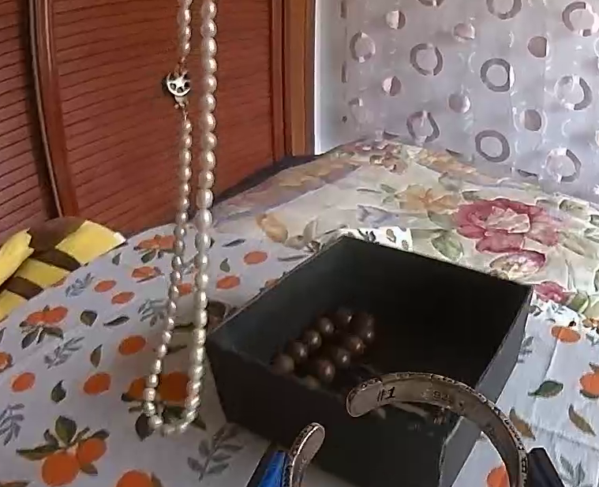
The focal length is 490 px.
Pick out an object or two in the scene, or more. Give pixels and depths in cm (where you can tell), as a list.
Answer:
- black box (377, 359): 27.6 cm
- pearl necklace (188, 154)

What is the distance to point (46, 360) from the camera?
0.320m

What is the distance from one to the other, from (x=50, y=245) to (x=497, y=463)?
61.9 centimetres

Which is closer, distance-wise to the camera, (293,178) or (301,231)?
(301,231)

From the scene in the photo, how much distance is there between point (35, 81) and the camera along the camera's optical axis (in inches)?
31.00

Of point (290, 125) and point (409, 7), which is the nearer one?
point (290, 125)

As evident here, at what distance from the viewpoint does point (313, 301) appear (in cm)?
29.9

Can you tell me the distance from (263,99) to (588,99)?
1281 millimetres

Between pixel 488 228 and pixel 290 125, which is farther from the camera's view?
pixel 290 125

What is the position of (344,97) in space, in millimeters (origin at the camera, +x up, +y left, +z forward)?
(722, -194, 2323)

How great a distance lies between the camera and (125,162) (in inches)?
39.92

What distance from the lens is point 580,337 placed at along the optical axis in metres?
0.284

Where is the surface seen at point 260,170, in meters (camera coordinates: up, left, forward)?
(0.212, 0.117, 1.394)

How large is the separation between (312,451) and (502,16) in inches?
81.49

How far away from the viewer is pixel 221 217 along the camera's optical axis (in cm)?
99.6

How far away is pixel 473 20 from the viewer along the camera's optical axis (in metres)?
1.821

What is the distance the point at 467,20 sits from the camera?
183.6 cm

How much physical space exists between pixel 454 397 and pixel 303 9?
2321 millimetres
